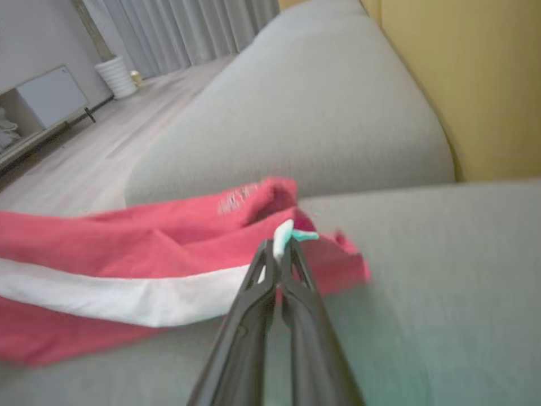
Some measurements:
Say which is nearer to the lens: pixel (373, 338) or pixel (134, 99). Pixel (373, 338)
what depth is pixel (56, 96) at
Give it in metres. 2.24 m
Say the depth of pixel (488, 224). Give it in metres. 0.19 m
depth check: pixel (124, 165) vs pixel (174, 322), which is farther Pixel (124, 165)
